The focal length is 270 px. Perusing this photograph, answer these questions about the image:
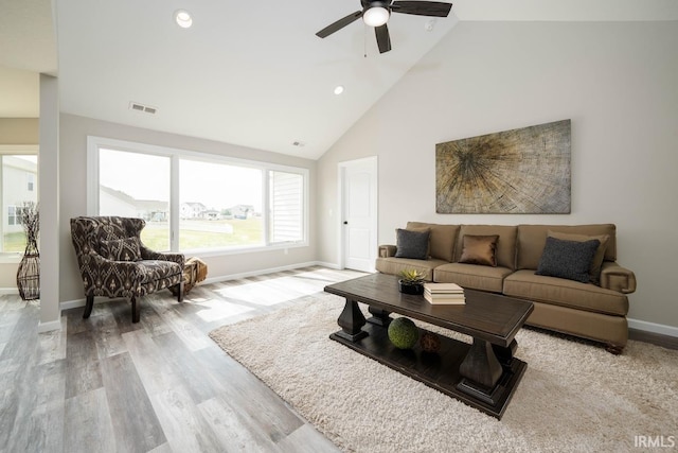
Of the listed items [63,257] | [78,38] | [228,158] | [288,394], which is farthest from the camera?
[228,158]

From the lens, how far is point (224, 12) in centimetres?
268

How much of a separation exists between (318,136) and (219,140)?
1.75 meters

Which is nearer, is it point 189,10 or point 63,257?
point 189,10

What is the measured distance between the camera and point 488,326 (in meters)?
1.56

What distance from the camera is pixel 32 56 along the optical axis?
223cm

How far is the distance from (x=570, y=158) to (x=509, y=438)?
3038 millimetres

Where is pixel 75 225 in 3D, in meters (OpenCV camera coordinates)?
(-2.82, -0.01, 2.86)

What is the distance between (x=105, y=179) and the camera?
3486 mm

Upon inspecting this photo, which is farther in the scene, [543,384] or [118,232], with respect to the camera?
[118,232]

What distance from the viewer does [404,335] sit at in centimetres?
196

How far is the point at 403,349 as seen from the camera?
206 cm

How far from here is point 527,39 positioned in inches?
128

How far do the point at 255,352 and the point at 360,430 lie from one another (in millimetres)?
1091

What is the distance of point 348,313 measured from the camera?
2.33 meters

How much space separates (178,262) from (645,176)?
520 centimetres

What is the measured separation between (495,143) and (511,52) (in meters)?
1.13

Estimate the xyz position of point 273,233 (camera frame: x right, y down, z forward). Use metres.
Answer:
(-1.31, 0.15, 5.37)

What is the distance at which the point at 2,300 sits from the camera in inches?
132

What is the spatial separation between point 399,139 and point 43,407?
15.6ft

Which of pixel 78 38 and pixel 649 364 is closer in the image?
pixel 649 364

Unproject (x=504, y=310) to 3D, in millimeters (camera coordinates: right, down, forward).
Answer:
(1136, 574, 1826)

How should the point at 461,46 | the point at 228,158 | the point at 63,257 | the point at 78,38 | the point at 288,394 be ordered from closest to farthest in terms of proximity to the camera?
the point at 288,394 → the point at 78,38 → the point at 63,257 → the point at 461,46 → the point at 228,158
